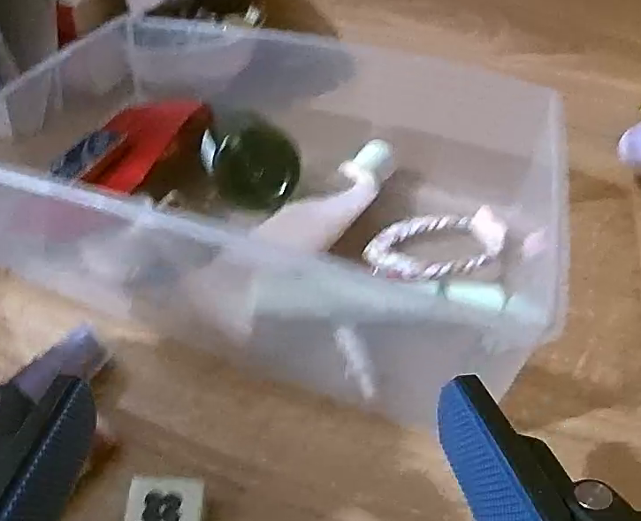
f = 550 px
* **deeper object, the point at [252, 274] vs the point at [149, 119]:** the point at [149, 119]
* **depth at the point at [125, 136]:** 261 mm
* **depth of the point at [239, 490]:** 177 mm
